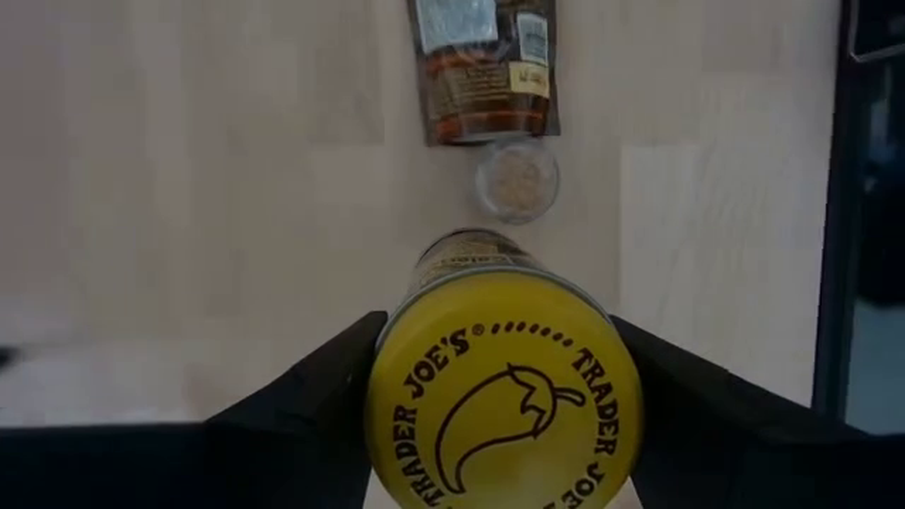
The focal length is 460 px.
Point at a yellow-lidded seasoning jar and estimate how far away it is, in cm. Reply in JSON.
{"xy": [504, 405], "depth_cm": 7.5}
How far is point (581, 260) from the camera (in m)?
0.254
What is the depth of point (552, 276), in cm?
7.9
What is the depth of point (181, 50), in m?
0.234
